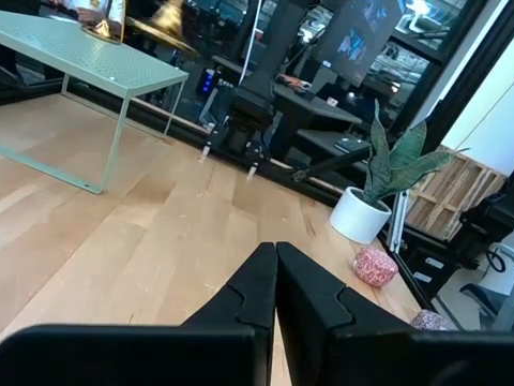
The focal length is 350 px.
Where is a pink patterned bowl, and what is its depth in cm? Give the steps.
Pixel: (374, 267)
Edges: (361, 279), (386, 254)
Size in the image = sqrt((386 - 361)^2 + (279 - 254)^2) = 35 px
Physical size: about 5.6 cm
Distance from the camera = focal length * physical size / size in the image = 350 * 5.6 / 35 = 56.0 cm
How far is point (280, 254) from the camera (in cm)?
9.4
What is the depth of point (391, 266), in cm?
52.2
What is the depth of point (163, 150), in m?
0.641
